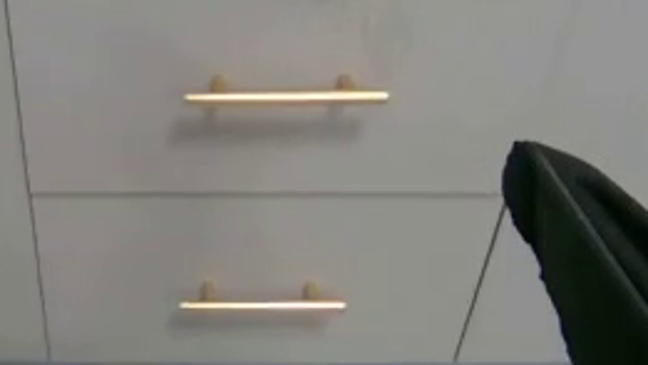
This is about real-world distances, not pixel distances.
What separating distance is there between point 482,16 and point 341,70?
0.373ft

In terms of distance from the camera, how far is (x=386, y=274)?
83.6 cm

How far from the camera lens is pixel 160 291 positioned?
80.0 cm

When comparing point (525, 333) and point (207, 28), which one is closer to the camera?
point (207, 28)

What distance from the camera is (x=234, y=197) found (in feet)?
2.427

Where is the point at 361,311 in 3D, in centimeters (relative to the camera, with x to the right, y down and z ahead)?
(3.4, 13.3, 86.7)

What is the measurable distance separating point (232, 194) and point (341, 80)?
0.145m

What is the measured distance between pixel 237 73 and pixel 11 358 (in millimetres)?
429

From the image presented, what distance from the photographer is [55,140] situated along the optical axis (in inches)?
26.07

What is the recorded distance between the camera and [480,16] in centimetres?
66.9

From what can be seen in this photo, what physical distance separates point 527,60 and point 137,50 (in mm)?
314

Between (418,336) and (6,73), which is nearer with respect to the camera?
(6,73)

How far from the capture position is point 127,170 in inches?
27.43

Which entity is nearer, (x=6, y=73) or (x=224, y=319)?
(x=6, y=73)

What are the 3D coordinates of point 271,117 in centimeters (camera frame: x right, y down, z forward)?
(-4.6, -5.4, 69.1)

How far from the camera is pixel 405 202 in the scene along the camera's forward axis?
77.9 centimetres

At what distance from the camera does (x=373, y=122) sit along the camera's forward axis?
0.716 meters

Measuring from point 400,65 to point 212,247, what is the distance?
9.62 inches

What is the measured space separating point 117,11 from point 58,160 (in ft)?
0.502

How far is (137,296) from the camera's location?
80.0 cm

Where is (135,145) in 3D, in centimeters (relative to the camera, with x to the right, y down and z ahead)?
(-16.1, -3.2, 68.0)
